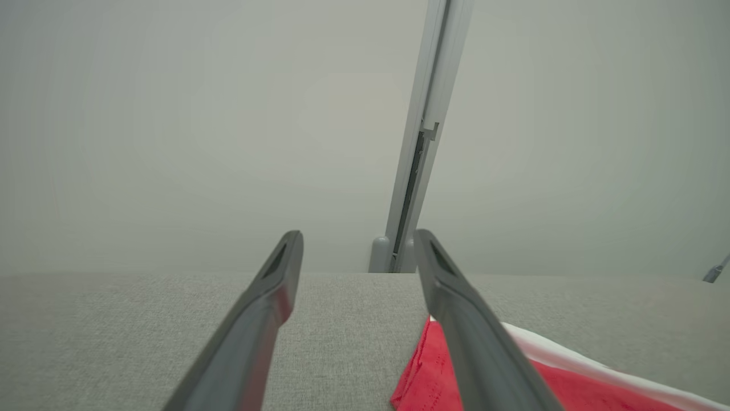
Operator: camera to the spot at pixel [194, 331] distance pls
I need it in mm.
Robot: Depth: 227 mm.
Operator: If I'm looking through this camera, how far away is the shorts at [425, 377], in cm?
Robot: It's 19.9 cm away.
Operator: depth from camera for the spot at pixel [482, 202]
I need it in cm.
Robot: It's 63.6 cm away.
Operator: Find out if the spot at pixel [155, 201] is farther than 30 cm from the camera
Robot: Yes
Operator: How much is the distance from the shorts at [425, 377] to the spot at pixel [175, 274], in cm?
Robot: Straight line: 27.4 cm.
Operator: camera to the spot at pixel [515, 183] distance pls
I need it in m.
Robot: Around 0.622 m.
